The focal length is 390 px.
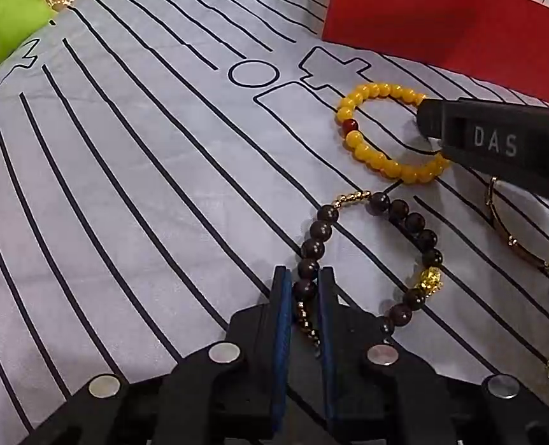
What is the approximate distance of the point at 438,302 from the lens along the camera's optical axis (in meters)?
0.132

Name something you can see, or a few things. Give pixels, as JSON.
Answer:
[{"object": "dark bracelet", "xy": [421, 241]}]

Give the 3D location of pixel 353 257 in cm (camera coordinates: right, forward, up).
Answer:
(2.8, 13.9, -1.3)

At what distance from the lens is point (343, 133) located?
0.172 m

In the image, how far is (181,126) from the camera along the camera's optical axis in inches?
6.49

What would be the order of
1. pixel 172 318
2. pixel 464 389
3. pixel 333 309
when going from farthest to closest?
pixel 172 318 → pixel 333 309 → pixel 464 389

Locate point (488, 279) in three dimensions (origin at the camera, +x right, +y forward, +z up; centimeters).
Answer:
(8.4, 13.8, -2.5)

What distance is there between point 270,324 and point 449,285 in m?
0.078

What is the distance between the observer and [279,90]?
0.604 ft

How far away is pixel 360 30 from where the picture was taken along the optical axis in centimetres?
20.5

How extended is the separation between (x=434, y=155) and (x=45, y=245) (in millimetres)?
171

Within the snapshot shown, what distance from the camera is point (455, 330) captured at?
126 millimetres

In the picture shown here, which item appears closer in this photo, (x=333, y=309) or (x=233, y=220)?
(x=333, y=309)

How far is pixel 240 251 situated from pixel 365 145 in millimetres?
73

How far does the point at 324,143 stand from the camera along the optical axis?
16.8 cm

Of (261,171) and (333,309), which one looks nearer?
(333,309)

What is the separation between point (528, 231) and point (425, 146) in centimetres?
6.5

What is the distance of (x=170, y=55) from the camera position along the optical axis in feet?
0.633
